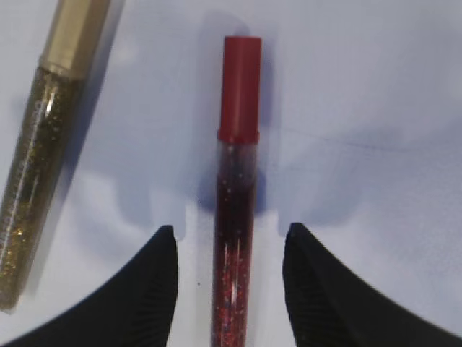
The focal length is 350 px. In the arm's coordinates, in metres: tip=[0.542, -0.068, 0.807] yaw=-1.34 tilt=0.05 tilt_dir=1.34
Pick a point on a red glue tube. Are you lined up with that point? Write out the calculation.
Red glue tube: at (234, 238)
Spot straight below the gripper: (229, 232)
Offset right in the image ≈ 0.002 m
Offset up in the image ≈ -0.003 m
Image right, in the arm's axes = (cos(yaw), sin(yaw)) = (cos(-1.34), sin(-1.34)) = (0.229, -0.973)
Image up, in the arm's axes = (-sin(yaw), cos(yaw)) = (0.973, 0.229)
Move = offset right × image right + offset up × image up = 0.002 × (0.229, -0.973) + (-0.003) × (0.973, 0.229) = (-0.002, -0.003) m
Goal = tip + move = (0.542, -0.068) + (-0.002, -0.003) = (0.540, -0.071) m
Length of the move = √((-0.002)² + (-0.003)²) = 0.004 m
Lined up (within 0.02 m)? 0.004 < 0.02, so yes
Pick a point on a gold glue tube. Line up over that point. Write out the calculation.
Gold glue tube: at (40, 173)
Spot straight below the gripper: (229, 232)
Offset right in the image ≈ -0.062 m
Offset up in the image ≈ 0.020 m
Image right, in the arm's axes = (cos(yaw), sin(yaw)) = (cos(-1.34), sin(-1.34)) = (0.229, -0.973)
Image up, in the arm's axes = (-sin(yaw), cos(yaw)) = (0.973, 0.229)
Move = offset right × image right + offset up × image up = -0.062 × (0.229, -0.973) + 0.020 × (0.973, 0.229) = (0.005, 0.065) m
Goal = tip + move = (0.542, -0.068) + (0.005, 0.065) = (0.547, -0.003) m
Length of the move = √(0.005² + 0.065²) = 0.065 m
Lined up before moving (within 0.02 m)? 0.065 ≥ 0.02, so no
